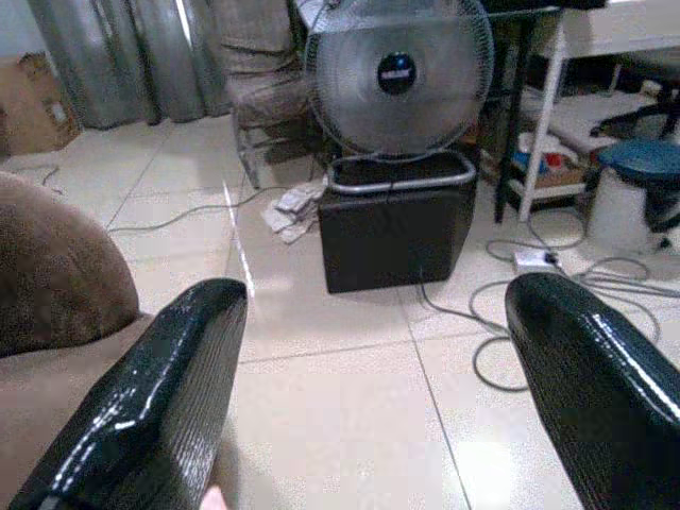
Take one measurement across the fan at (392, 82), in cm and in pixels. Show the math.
True size ≈ 42.8 cm
Opposite edges: (310, 97), (492, 65)
Size in pixels = √((492 - 310)² + (97 - 65)²) = 185 px
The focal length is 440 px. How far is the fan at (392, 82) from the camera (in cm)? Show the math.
Distance = focal length × true size / size in pixels = 440 × 42.8 / 185 = 101.8 cm
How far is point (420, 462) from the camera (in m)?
0.860
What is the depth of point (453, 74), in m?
0.985
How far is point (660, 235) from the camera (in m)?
1.216
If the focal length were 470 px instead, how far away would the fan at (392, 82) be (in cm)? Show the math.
Distance = focal length × true size / size in pixels = 470 × 42.8 / 185 = 108.7 cm
